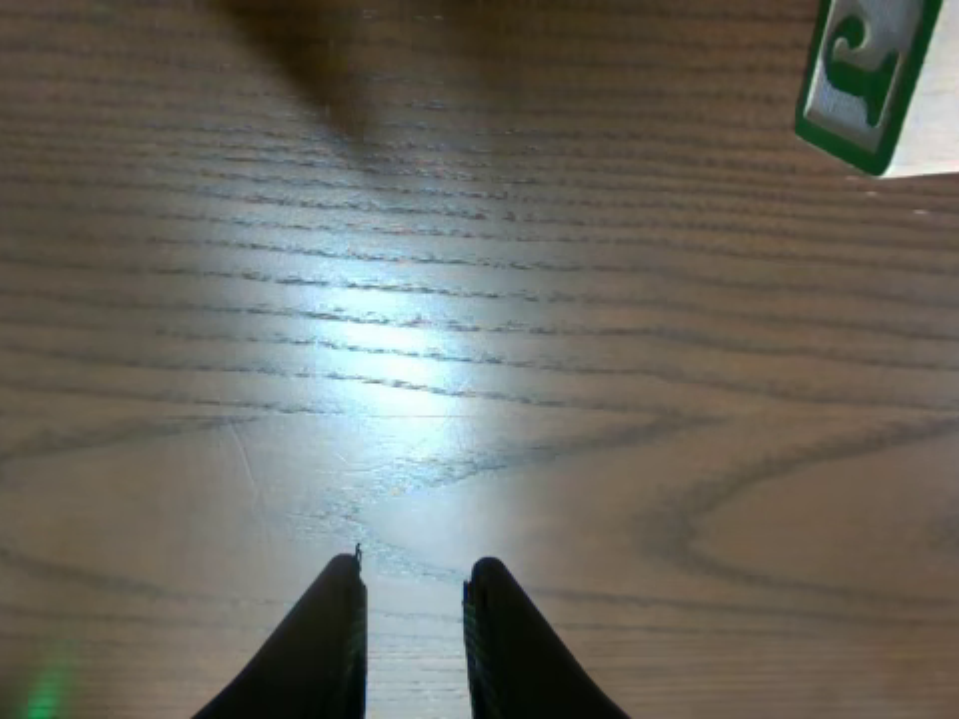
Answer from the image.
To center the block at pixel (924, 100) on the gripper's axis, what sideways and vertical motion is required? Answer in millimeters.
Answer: You'd move 78 mm to the right and 65 mm up.
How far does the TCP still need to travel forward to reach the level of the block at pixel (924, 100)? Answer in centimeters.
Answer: About 3.4 cm, forward only.
